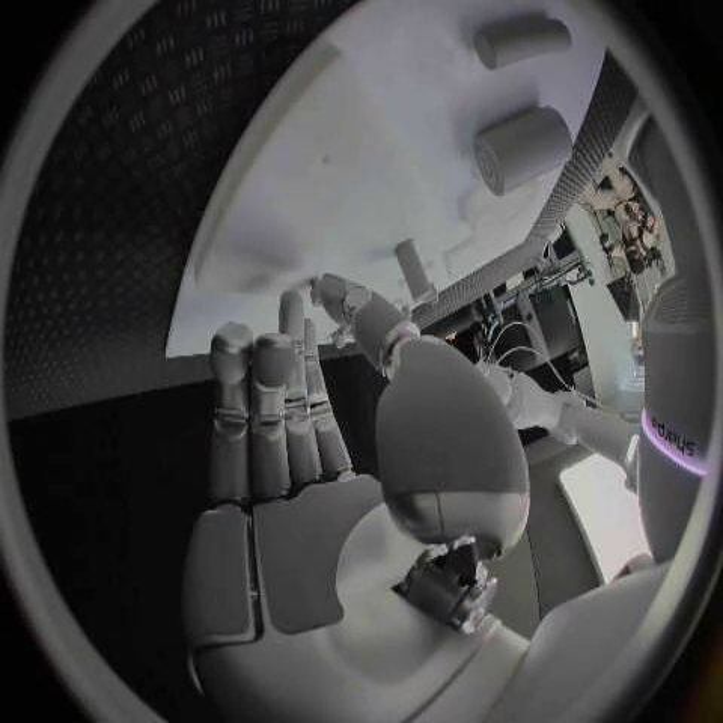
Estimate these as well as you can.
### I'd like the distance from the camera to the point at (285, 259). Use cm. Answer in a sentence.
It's roughly 10.6 cm from the lens.

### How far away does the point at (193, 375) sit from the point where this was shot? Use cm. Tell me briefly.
Maybe 21.0 cm.

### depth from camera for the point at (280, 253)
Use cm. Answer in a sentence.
I'd say 10.0 cm.

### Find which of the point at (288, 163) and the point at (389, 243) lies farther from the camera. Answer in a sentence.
It's the point at (389, 243).

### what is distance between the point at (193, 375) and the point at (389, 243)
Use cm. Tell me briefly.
roughly 25.5 cm

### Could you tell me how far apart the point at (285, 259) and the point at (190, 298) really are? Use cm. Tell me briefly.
Looks like 6.9 cm.

